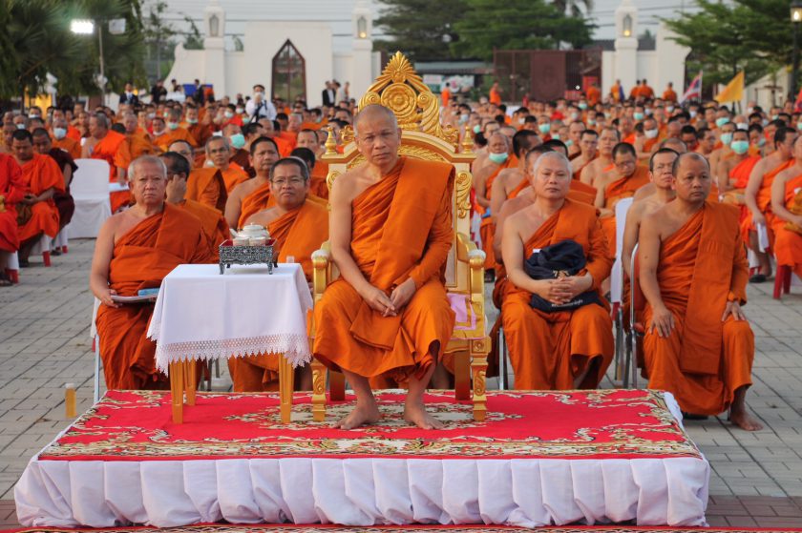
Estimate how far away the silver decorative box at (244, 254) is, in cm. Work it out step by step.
Opposite edges: (218, 256), (276, 256)
True size: about 24.8 cm
Apparent size = 276 - 218 = 58 px
Focal length: about 1330 px
Distance from the camera = focal length * true size / apparent size = 1330 * 24.8 / 58 = 568.7 cm
